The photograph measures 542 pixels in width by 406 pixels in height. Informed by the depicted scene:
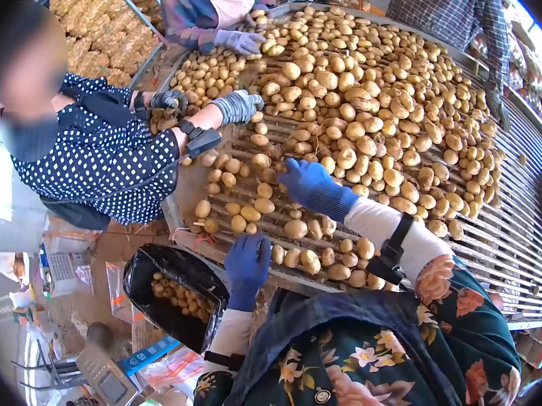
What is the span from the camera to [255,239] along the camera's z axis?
40.7cm

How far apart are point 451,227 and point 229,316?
0.545m

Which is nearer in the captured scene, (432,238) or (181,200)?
(432,238)

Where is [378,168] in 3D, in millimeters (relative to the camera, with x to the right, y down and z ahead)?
(234, -77, 407)

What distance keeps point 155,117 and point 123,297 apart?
942mm

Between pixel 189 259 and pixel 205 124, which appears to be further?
pixel 189 259

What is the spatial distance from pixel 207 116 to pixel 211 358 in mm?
481

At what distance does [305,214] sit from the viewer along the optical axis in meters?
0.467

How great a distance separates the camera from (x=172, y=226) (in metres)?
0.489

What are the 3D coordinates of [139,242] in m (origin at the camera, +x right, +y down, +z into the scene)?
(-1.094, 0.323, 1.458)

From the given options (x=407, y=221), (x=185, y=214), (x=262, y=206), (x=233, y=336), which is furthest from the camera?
(x=185, y=214)

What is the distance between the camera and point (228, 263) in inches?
16.35

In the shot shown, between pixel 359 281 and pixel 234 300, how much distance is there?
269 millimetres

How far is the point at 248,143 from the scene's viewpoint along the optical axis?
1.807 ft

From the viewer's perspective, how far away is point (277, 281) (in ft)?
1.343

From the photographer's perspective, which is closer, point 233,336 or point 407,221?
point 407,221

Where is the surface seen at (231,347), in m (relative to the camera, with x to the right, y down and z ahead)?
(-0.073, 0.263, 0.307)

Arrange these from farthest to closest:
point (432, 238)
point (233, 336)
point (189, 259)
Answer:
1. point (189, 259)
2. point (233, 336)
3. point (432, 238)

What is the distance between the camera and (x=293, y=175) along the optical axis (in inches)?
15.58

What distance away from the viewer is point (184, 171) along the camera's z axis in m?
0.564

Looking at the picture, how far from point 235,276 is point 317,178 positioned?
0.830 ft

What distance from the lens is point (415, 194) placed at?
395mm

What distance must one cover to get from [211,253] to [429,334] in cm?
43.2
